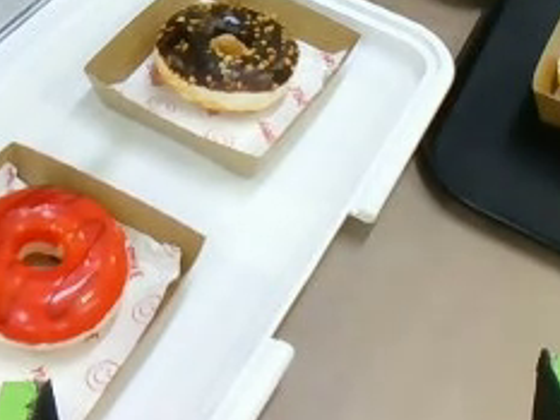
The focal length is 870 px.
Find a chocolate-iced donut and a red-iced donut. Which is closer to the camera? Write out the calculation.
Chocolate-iced donut: pixel (227, 58), depth ≈ 55.9 cm
Red-iced donut: pixel (42, 258), depth ≈ 44.5 cm
Depths: 44.5 < 55.9
Answer: red-iced donut
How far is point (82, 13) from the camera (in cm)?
61.1
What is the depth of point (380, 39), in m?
0.611
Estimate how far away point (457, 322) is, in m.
0.476
